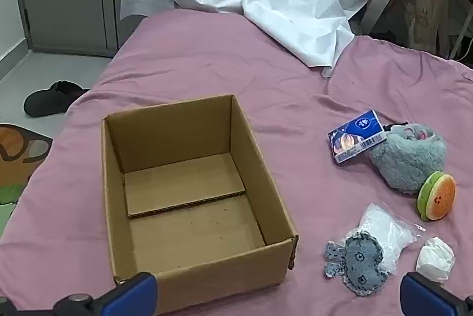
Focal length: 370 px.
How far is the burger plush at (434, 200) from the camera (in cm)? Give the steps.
Actual size ≈ 6.1 cm
Endpoints: (428, 221), (444, 173)
Size in the image = √((444 - 428)² + (221 - 173)²) = 51 px
Depth = focal length × actual size / size in the image = 370 × 6.1 / 51 = 44.3 cm
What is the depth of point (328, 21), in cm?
79.2
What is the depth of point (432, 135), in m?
0.456
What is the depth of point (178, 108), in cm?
40.4
